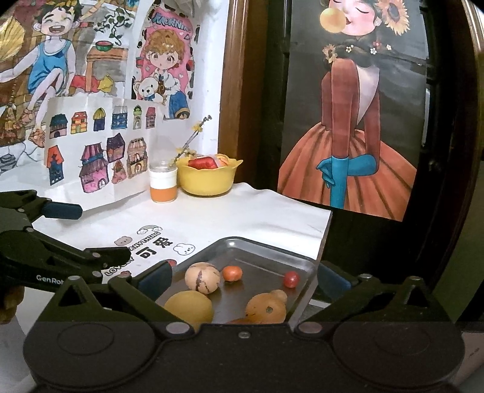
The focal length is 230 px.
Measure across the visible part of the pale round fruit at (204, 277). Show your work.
Physical size: about 5.3 cm
Edge pixels: (185, 271), (220, 283)
Size in the image = sqrt((220 - 185)^2 + (283 - 271)^2) = 37 px
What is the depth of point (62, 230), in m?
0.391
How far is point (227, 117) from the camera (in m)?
0.764
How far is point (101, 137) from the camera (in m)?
0.431
